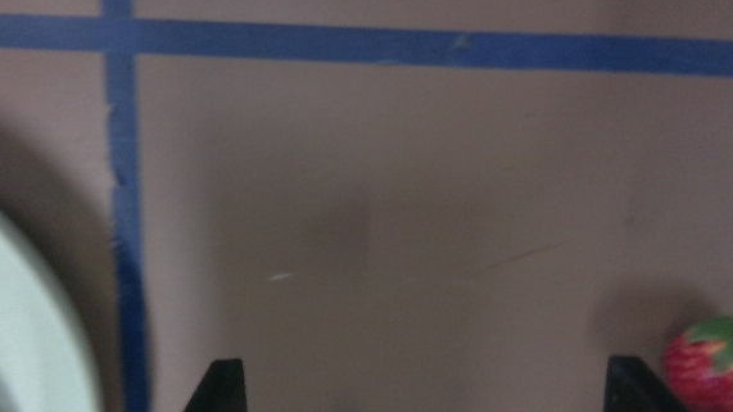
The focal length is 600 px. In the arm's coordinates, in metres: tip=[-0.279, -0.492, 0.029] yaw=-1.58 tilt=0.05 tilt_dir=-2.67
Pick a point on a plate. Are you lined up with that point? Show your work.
Plate: pixel (26, 360)
Going straight down, the gripper lands at: (415, 323)
Gap right in the picture ≈ -0.128 m
Gap up in the picture ≈ -0.010 m
Picture right, in the arm's axes = (cos(yaw), sin(yaw)) = (cos(-1.58), sin(-1.58)) = (-0.009, -1.000)
Picture up, in the arm's axes = (-sin(yaw), cos(yaw)) = (1.000, -0.009)
Move = gap right * picture right + gap up * picture up = -0.128 * (-0.009, -1.000) + (-0.010) * (1.000, -0.009) = (-0.009, 0.128) m
Goal = tip + move = (-0.279, -0.492) + (-0.009, 0.128) = (-0.288, -0.364) m
Length of the move = sqrt((-0.009)^2 + 0.128^2) = 0.128 m
Lined up (within 0.02 m)? 0.128 >= 0.02, so no
